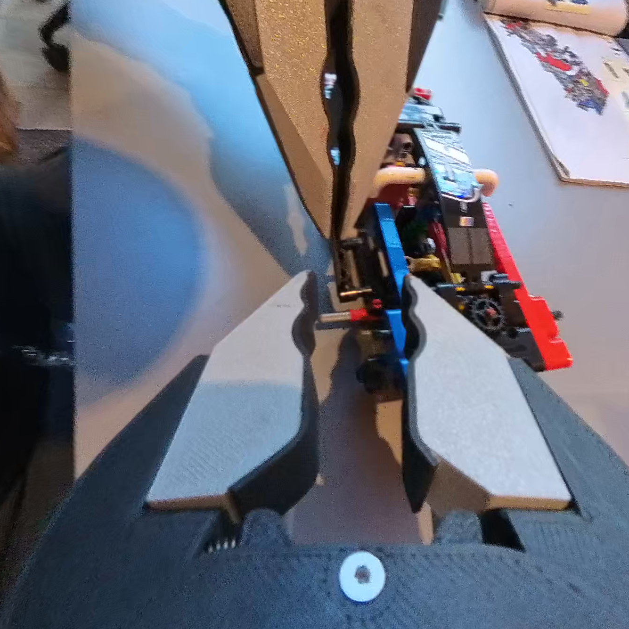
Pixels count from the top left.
Input: From the camera's point of view, is the spot at pixel [9, 563] or the spot at pixel [548, 490] farther away?
Output: spot at pixel [9, 563]
Input: From the camera's point of view, is the spot at pixel [394, 573] or the spot at pixel [622, 181] farther away?
Output: spot at pixel [622, 181]
Input: From the camera's point of view, is the spot at pixel [237, 120] or the spot at pixel [330, 300] farther away?
Output: spot at pixel [237, 120]
Input: what's the real distance the spot at pixel [9, 563] to the spot at pixel [394, 573]
In centimeters, please. Number only.
Output: 27.8
Input: What's the camera depth reading for the spot at pixel [388, 163] (centimeters)? Number only.
Output: 19.8
